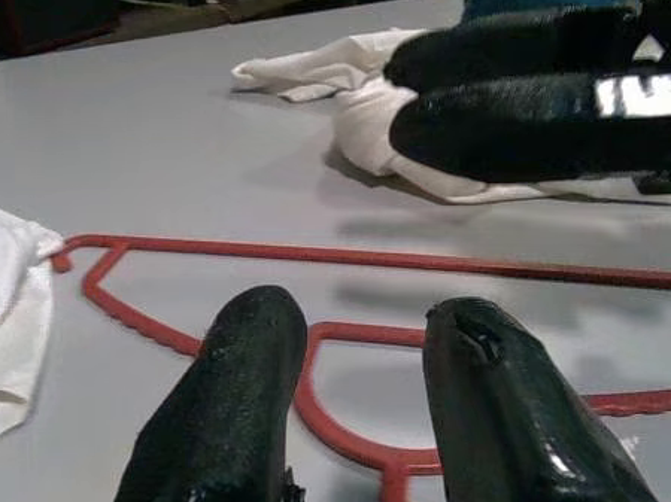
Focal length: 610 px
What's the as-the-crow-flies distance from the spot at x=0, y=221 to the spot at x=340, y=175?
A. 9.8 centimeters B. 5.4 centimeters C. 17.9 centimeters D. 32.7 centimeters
C.
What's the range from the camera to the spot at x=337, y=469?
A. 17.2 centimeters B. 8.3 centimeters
A.
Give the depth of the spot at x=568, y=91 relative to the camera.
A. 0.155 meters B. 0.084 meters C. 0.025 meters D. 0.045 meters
A.
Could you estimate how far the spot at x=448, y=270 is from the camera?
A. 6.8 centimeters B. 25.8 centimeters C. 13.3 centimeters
B.
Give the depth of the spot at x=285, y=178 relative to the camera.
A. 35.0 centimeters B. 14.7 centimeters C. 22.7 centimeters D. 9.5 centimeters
A.
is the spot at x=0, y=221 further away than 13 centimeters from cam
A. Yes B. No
A.
